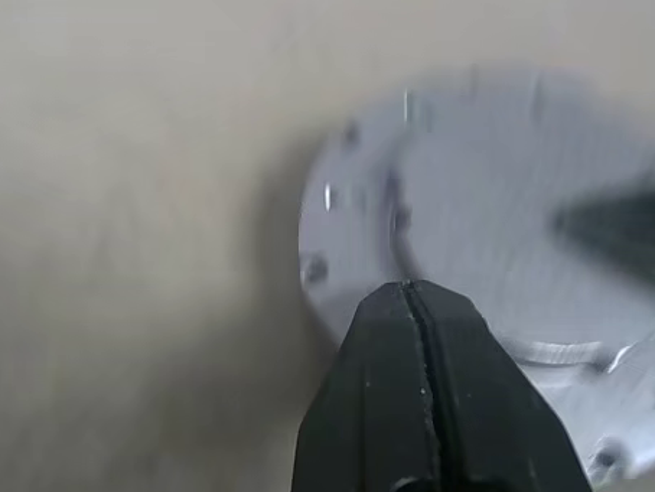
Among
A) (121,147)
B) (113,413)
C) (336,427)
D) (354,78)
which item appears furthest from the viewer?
(354,78)

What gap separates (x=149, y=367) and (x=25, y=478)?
2.5 centimetres

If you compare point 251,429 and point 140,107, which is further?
point 140,107

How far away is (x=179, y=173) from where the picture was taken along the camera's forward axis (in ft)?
0.428

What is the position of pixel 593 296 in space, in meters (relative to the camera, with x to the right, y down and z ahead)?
(0.052, 0.010, 0.110)

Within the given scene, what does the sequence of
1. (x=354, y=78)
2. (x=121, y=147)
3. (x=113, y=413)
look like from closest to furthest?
1. (x=113, y=413)
2. (x=121, y=147)
3. (x=354, y=78)

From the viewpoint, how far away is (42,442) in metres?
0.091

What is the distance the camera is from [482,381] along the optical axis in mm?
66

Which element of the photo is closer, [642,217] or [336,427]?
[336,427]

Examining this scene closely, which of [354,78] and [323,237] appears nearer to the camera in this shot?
[323,237]

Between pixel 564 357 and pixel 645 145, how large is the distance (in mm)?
64

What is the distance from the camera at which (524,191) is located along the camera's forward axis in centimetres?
11.9

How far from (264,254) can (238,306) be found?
0.015m

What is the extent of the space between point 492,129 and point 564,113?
0.022 metres

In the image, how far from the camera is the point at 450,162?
0.120 m

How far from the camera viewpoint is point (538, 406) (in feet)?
0.209

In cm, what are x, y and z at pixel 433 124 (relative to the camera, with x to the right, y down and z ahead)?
(2.3, -2.7, 12.4)

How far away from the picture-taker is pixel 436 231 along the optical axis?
0.112m

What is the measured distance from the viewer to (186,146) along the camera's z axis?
0.446 feet

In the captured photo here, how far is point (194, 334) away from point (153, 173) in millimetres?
40

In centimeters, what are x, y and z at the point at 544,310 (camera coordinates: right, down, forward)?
(4.1, 1.2, 10.7)

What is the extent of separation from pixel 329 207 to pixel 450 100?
0.041 m

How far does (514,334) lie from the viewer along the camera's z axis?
0.339 feet
